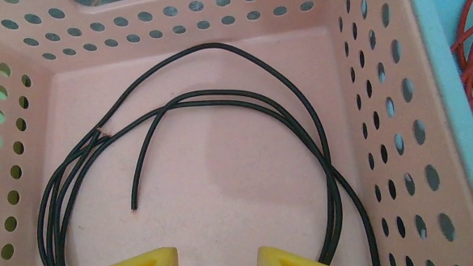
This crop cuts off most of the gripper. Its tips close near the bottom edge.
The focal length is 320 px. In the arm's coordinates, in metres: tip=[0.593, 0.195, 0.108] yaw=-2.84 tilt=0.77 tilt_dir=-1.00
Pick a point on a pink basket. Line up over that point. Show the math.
Pink basket: at (4, 113)
Where the gripper would land: (254, 250)
Offset right in the image ≈ -0.139 m
Offset up in the image ≈ 0.075 m
Image right, in the arm's axes = (cos(yaw), sin(yaw)) = (cos(-2.84), sin(-2.84)) = (-0.955, -0.297)
Image up, in the arm's axes = (-sin(yaw), cos(yaw)) = (0.297, -0.955)
Move = offset right × image right + offset up × image up = -0.139 × (-0.955, -0.297) + 0.075 × (0.297, -0.955) = (0.155, -0.030) m
Target = tip + move = (0.593, 0.195) + (0.155, -0.030) = (0.748, 0.165) m
Length of the move = √(0.155² + (-0.030)²) = 0.158 m
Lined up before moving (within 0.02 m)? 0.158 ≥ 0.02, so no
